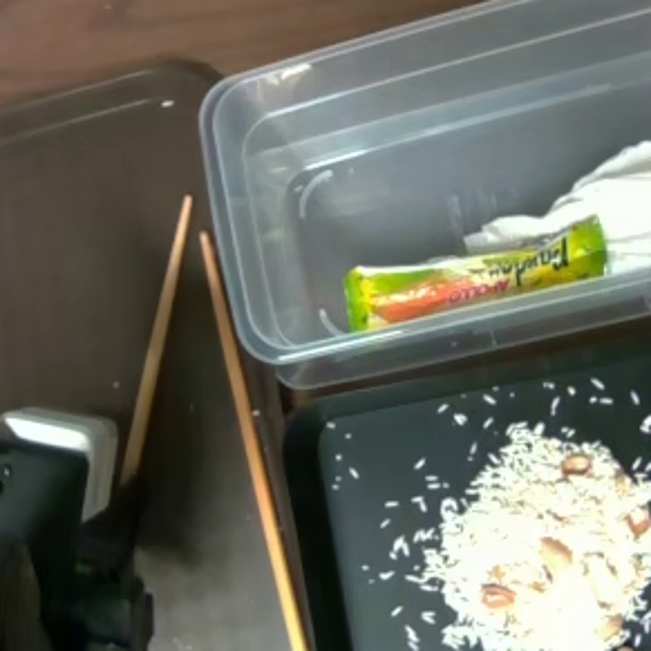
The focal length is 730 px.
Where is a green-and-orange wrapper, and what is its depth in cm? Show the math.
Position in the image: (392, 294)
Edge pixels: (347, 301), (606, 247)
Span in the image = sqrt((606 - 347)^2 + (301 - 247)^2) = 265 px
True span ≈ 13.2 cm
Distance from the camera = focal length * true span / span in the image = 730 * 13.2 / 265 = 36.4 cm
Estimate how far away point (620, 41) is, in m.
0.360
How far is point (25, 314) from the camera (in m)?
0.428
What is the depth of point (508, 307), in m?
0.351
